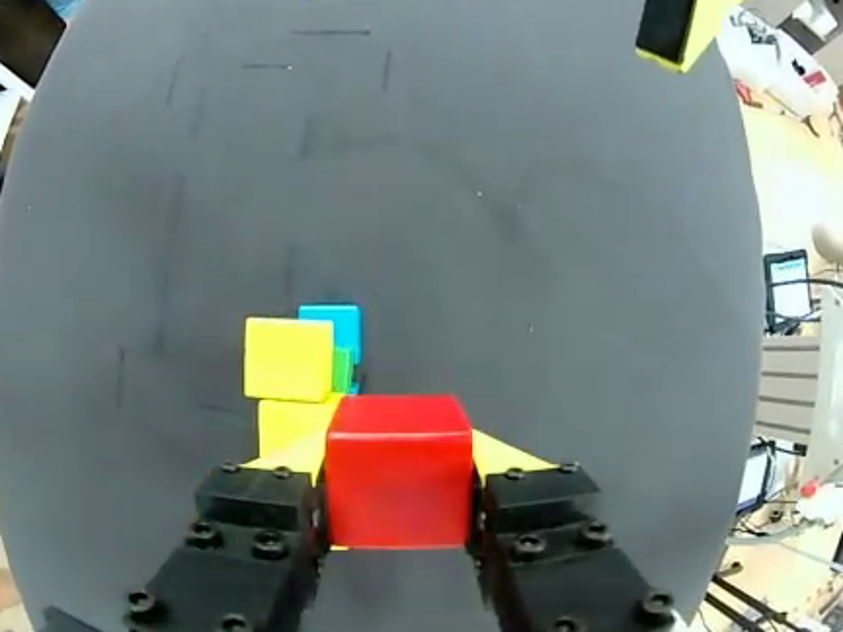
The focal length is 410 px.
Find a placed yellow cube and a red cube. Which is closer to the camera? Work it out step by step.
Placed yellow cube: at (289, 355), depth ≈ 14.8 cm
Red cube: at (399, 449), depth ≈ 8.3 cm
Depths: 8.3 < 14.8
Closer: red cube
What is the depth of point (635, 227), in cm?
25.3
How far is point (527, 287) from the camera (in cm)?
24.4
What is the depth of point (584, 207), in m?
0.25
